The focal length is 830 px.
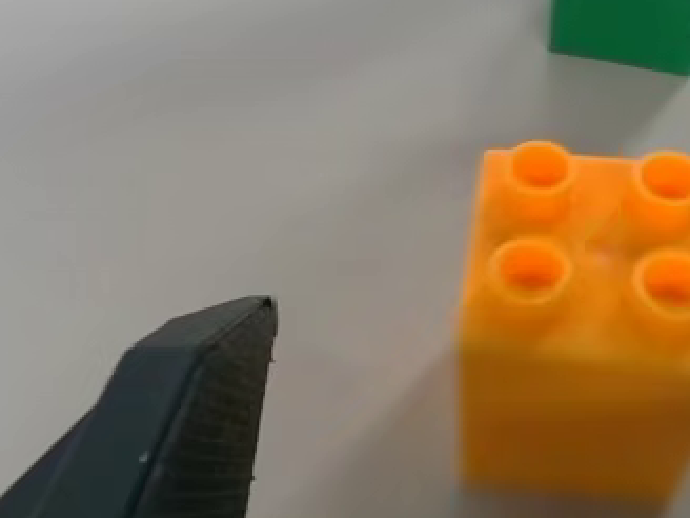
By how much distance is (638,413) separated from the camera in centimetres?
9.6

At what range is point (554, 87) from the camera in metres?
0.17

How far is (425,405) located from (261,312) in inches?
1.49

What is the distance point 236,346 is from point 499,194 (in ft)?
0.12

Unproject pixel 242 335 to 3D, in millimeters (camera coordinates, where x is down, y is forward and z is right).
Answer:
(9, 94, -11)

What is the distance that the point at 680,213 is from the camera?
0.09 meters

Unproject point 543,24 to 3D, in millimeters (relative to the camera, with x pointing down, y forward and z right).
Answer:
(-54, 187, 46)

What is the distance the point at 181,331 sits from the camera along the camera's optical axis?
88mm

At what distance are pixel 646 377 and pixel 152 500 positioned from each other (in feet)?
0.18

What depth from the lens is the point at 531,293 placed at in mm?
94

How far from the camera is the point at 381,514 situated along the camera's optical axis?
4.65 inches

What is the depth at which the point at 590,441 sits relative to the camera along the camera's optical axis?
0.10 meters

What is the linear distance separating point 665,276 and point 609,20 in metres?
0.10

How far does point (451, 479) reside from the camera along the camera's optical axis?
121mm

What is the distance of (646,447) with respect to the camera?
10.2 cm

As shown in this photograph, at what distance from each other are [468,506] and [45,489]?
0.223 feet

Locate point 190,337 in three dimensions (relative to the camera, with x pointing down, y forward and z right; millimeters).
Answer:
(8, 84, -15)

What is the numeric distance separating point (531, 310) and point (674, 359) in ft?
0.05
